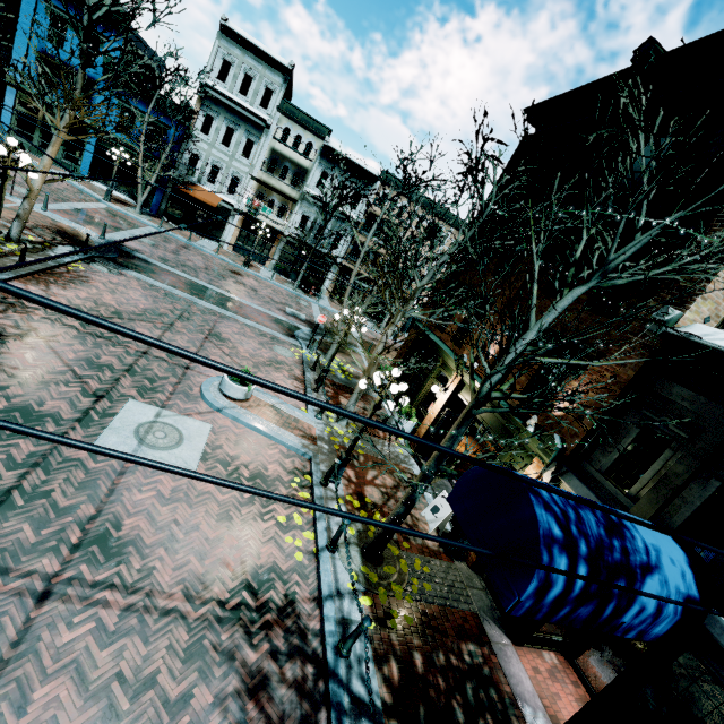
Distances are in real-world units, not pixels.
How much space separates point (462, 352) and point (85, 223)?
20.4 meters

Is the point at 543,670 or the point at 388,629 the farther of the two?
the point at 543,670

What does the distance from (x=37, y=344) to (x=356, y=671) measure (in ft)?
34.2

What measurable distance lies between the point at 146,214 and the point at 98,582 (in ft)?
94.8

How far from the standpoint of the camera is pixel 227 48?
25.8 meters

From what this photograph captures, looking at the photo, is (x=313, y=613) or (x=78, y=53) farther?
(x=78, y=53)

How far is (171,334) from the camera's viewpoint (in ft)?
43.2

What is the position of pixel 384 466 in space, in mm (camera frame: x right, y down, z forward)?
(738, 3503, 12117)

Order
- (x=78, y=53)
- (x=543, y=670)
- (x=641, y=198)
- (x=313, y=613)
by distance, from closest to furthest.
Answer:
(x=641, y=198) < (x=313, y=613) < (x=543, y=670) < (x=78, y=53)

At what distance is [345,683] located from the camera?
570cm

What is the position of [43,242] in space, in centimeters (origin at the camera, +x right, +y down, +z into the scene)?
(-1262, -473, 1434)

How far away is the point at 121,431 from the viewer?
26.5 ft

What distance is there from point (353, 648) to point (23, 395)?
8.33 meters

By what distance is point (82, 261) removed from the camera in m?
14.8

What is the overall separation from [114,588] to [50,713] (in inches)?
57.9

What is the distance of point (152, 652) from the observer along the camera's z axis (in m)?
4.99

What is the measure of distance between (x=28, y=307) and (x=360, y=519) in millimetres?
13257

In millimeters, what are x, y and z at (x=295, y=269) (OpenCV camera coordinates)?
(-5856, -8158, 32031)

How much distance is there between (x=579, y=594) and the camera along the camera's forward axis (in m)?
4.57

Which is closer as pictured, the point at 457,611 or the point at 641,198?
the point at 641,198

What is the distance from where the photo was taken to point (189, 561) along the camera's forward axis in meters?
6.32

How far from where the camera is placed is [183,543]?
656cm

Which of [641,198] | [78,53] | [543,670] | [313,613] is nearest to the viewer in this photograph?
[641,198]
